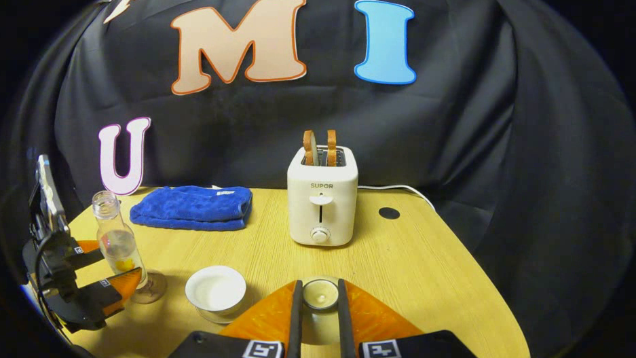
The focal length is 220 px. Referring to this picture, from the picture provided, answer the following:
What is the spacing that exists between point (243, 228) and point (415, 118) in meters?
0.522

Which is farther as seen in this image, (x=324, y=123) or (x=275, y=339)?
(x=324, y=123)

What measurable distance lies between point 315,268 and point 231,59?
0.574 meters

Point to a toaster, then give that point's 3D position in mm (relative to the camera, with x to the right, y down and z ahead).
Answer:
[322,195], at (8, 29, 345)

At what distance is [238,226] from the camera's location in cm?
44.2

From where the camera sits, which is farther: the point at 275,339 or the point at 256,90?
the point at 256,90

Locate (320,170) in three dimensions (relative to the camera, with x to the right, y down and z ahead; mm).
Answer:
(5, -17, 364)

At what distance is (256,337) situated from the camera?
70 millimetres

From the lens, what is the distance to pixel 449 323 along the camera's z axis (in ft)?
0.680

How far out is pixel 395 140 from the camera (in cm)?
54.2

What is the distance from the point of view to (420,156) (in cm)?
55.1

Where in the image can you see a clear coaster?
(151, 291)

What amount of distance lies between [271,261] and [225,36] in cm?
61.3

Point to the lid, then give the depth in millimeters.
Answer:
(319,295), 124 millimeters

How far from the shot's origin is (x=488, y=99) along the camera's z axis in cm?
45.8

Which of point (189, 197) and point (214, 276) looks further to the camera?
point (189, 197)

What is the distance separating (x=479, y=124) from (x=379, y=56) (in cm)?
35.9

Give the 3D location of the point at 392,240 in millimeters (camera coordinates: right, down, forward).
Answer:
(154, 143, 414)

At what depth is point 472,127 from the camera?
49.8cm

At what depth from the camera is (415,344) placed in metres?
0.055
